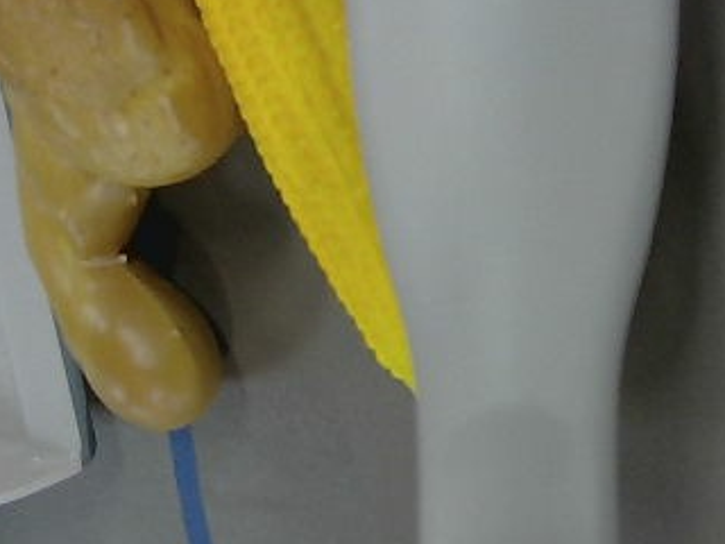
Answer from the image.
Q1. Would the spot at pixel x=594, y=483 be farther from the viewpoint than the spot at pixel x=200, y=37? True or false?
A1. false

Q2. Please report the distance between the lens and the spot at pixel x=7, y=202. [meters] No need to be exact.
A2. 0.33

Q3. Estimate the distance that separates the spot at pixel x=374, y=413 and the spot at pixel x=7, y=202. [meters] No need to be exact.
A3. 0.14

